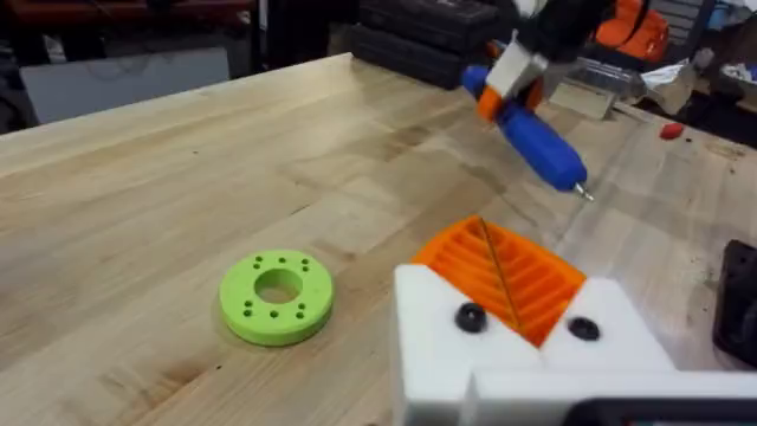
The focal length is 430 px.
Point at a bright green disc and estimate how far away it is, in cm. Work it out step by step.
Location: (269, 323)
Opposite edges: (220, 298), (332, 298)
Span in the image = 332 − 220 = 112 px
True span ≈ 8.5 cm
Distance from the camera = focal length × true span ÷ span in the image = 430 × 8.5 ÷ 112 = 32.6 cm
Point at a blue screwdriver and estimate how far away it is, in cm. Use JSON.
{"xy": [548, 153], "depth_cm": 44.2}
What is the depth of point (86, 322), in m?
0.315
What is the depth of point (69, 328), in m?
0.310
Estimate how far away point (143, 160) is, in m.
0.487
